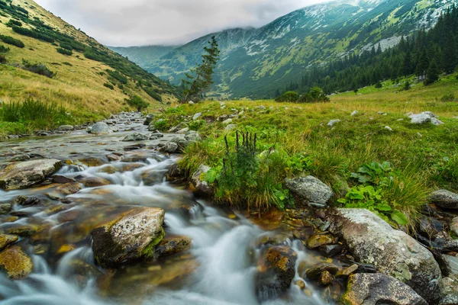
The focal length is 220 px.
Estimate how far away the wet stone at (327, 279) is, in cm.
327.0
